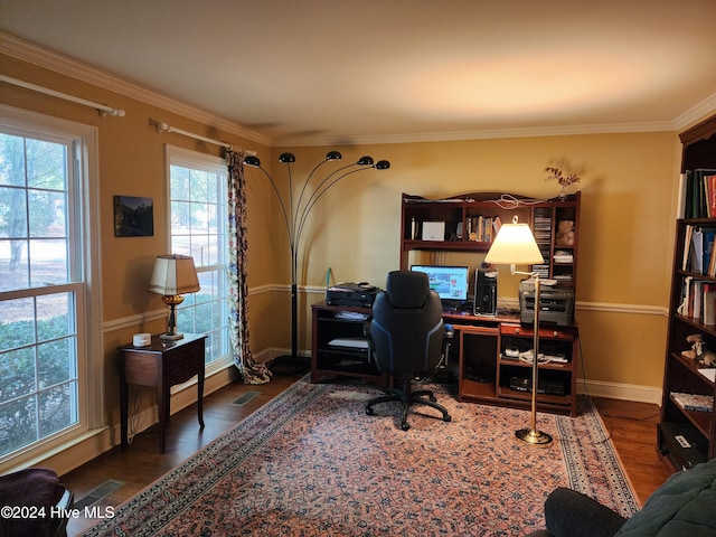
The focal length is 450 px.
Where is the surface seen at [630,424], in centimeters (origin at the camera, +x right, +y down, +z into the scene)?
(202, 116, 332)

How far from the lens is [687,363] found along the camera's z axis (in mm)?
2619

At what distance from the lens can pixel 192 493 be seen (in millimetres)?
2322

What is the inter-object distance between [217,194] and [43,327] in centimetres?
182

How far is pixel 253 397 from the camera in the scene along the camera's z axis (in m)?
3.72

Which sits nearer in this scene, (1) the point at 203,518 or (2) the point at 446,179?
(1) the point at 203,518

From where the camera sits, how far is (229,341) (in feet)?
13.5

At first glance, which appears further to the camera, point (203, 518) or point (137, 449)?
point (137, 449)

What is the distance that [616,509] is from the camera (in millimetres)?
2242

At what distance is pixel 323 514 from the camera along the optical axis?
218 cm

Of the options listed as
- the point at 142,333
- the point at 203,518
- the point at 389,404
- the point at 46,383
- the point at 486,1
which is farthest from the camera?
the point at 389,404

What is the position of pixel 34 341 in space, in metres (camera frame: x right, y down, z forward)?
(-1.78, 0.40, 2.46)

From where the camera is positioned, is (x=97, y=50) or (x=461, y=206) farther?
(x=461, y=206)

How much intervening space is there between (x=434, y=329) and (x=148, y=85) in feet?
8.27

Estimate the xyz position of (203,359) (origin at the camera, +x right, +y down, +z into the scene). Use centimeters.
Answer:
(-109, 64, 315)

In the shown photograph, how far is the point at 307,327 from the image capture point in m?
4.74

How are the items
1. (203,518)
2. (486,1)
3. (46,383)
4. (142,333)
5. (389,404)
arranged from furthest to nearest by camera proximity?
(389,404) → (142,333) → (46,383) → (203,518) → (486,1)

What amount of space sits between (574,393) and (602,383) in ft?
2.37

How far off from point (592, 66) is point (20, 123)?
3.03m

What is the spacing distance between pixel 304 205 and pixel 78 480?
300 centimetres

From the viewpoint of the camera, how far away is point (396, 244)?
14.3 feet

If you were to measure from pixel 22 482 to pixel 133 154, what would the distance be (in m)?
2.05

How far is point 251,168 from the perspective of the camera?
4371 millimetres
